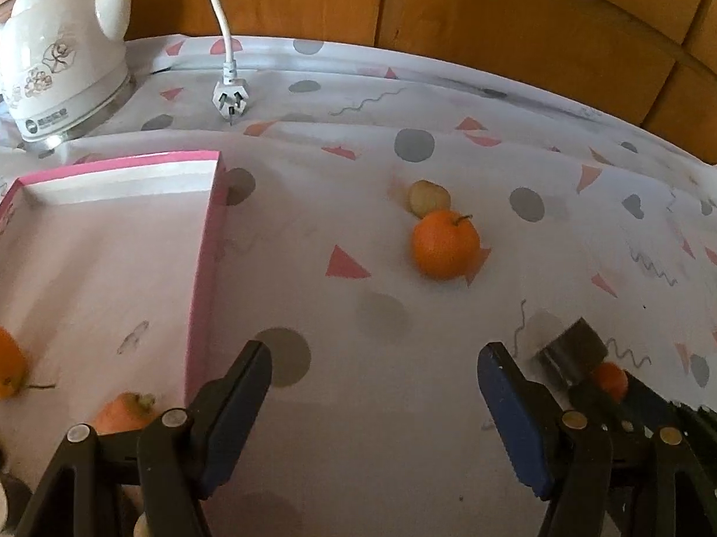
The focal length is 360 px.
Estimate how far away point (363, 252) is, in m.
0.206
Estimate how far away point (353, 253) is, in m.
0.204
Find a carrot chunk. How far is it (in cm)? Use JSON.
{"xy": [611, 380], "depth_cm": 15.3}
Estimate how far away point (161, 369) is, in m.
0.141
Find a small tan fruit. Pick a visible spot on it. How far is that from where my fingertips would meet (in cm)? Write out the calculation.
Where the fingertips would meet: at (373, 343), depth ≈ 13.1 cm
Small tan fruit: at (428, 196), depth ≈ 22.3 cm
Forward = object depth - fingertip depth = 22.3 - 13.1 = 9.2 cm
Right of the fingertips ≈ 3.4 cm
Down from the fingertips ≈ -6.8 cm
Total distance = √(forward² + right² + down²) = √(9.2² + 3.4² + (-6.8)²) = 11.9 cm
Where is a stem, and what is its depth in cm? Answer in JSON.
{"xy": [464, 218], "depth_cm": 19.5}
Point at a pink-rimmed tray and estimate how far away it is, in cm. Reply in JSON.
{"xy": [205, 252], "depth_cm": 16.4}
